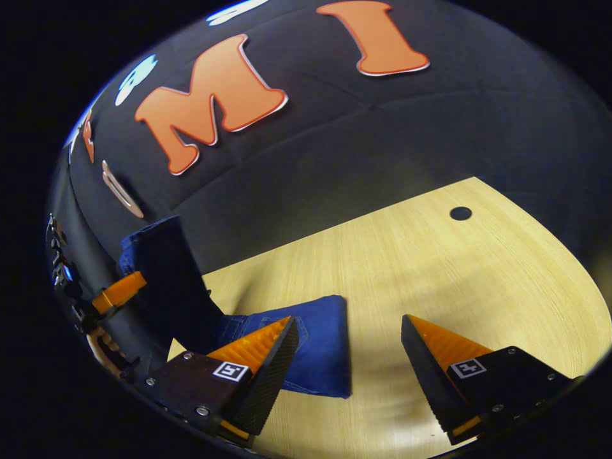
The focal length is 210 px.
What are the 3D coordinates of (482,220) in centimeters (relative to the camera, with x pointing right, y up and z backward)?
(36.4, 2.4, -30.9)

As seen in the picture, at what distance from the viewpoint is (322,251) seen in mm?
539

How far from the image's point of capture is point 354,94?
32.5cm

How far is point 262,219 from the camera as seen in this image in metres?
0.595

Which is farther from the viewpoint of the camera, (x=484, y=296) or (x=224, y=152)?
(x=224, y=152)

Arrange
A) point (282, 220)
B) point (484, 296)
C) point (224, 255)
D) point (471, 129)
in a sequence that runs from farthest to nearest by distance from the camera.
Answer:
1. point (224, 255)
2. point (282, 220)
3. point (471, 129)
4. point (484, 296)

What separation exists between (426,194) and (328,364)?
520 mm

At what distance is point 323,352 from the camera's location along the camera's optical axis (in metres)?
0.259

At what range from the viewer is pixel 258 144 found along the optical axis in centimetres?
42.4

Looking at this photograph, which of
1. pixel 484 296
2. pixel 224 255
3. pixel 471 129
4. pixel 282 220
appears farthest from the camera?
pixel 224 255

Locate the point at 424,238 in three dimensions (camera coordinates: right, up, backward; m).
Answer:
(0.249, -0.020, -0.380)

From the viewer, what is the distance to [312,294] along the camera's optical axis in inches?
17.00

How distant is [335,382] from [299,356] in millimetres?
77

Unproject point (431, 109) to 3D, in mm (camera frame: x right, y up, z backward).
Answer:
(260, 311, -318)

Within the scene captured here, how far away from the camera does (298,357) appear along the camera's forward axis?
268mm

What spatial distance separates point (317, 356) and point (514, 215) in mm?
492

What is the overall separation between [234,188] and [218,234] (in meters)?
0.220

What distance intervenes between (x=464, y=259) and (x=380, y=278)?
0.167 meters

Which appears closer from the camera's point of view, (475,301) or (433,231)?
(475,301)

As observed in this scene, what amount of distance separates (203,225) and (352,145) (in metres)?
0.524

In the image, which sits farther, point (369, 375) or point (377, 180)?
point (377, 180)

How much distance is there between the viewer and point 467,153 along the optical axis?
37.8cm

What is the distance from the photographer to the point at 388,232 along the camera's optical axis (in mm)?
461
